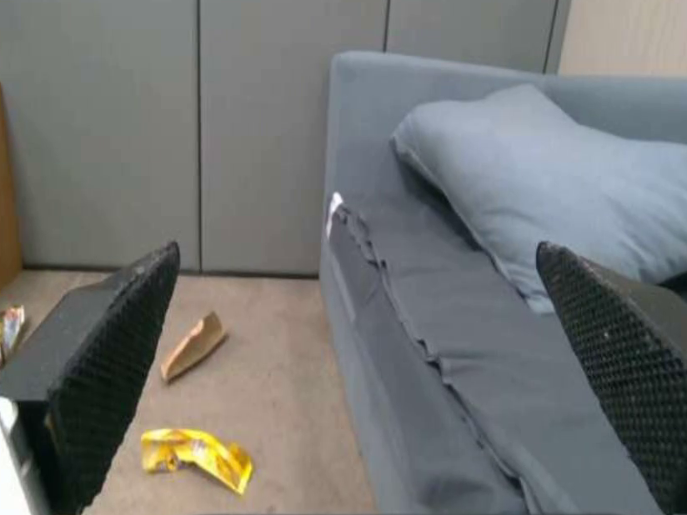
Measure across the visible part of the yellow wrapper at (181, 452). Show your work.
Physical span ≈ 19.4 cm
Opposite edges: (140, 442), (252, 470)
Apparent span = sqrt((252 - 140)^2 + (470 - 442)^2) = 115 px
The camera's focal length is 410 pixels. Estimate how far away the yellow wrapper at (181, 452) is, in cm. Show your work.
Depth = focal length * physical span / apparent span = 410 * 19.4 / 115 = 69.2 cm
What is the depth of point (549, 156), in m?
0.710
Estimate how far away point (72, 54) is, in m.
1.128
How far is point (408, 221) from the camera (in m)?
0.885
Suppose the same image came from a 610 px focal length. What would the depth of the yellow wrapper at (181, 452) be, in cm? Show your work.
Depth = focal length * physical span / apparent span = 610 * 19.4 / 115 = 102.9 cm
